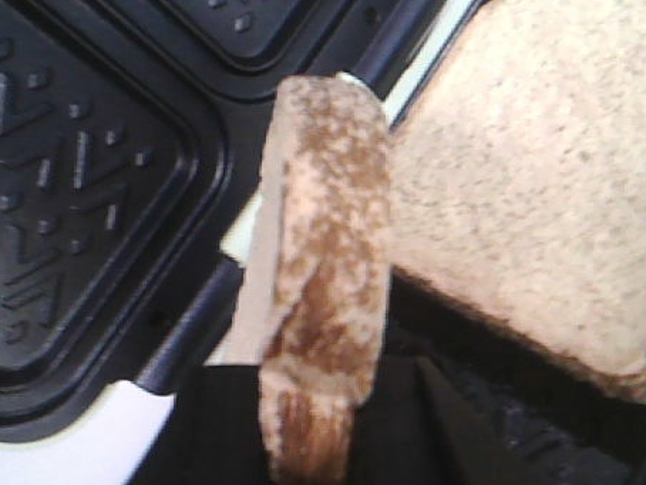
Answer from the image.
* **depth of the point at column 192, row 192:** 22.7 centimetres
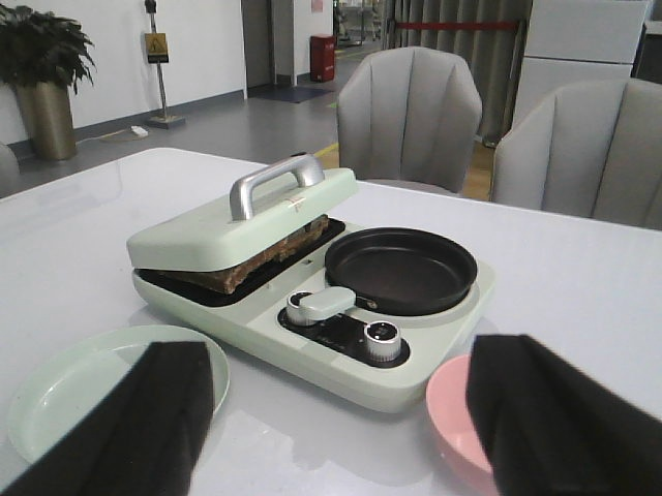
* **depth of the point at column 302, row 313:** 43.5 centimetres
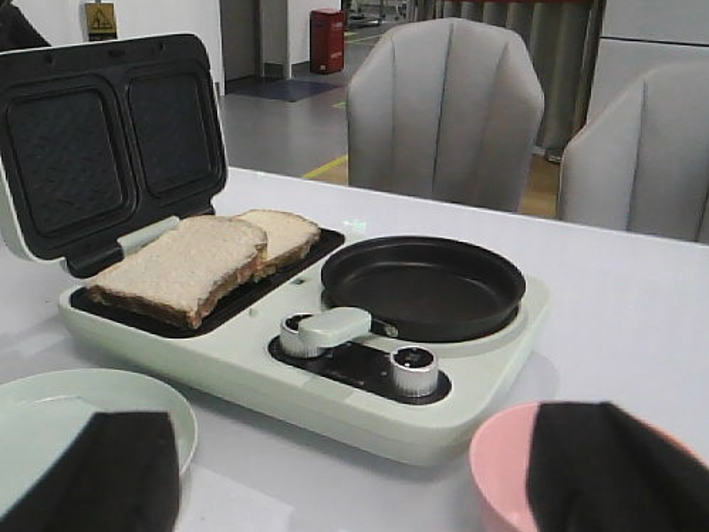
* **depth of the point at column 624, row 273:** 77.6 centimetres
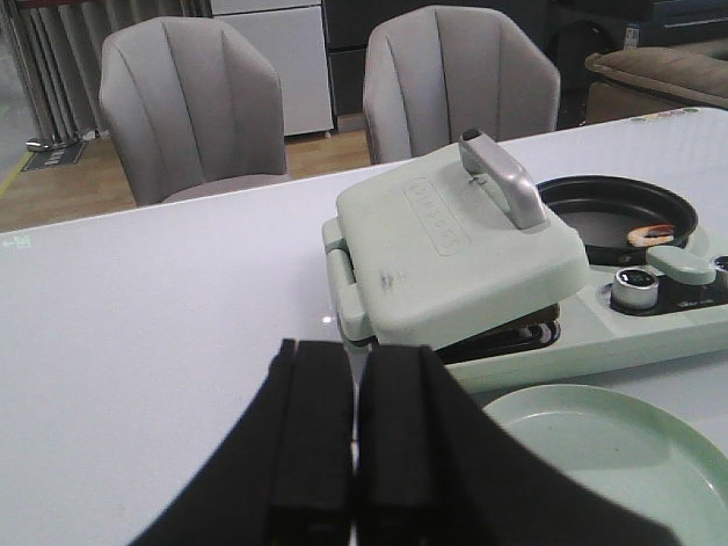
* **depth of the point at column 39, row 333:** 60.2 centimetres
